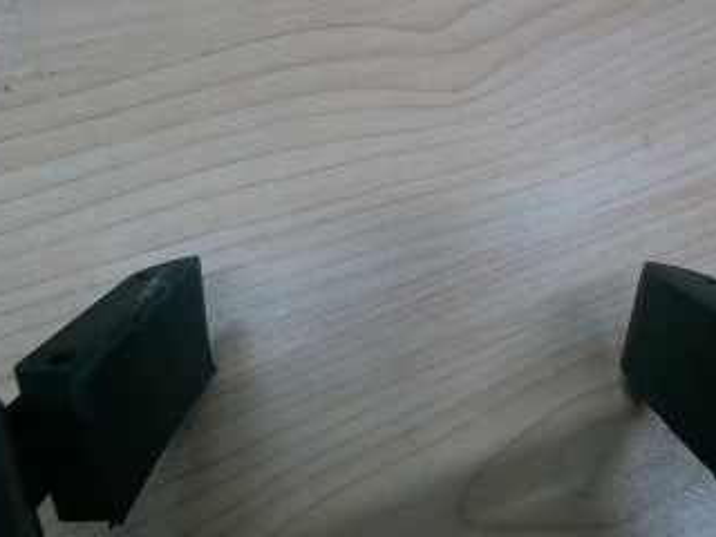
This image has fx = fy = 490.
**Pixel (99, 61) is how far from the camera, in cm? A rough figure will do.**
14 centimeters

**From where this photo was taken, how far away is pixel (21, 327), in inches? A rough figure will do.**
4 inches

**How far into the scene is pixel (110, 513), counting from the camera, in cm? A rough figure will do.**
6 centimeters

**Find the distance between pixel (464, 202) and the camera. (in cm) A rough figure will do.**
12 centimeters

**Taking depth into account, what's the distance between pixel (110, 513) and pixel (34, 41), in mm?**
143 millimeters

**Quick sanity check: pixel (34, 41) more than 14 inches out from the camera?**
no

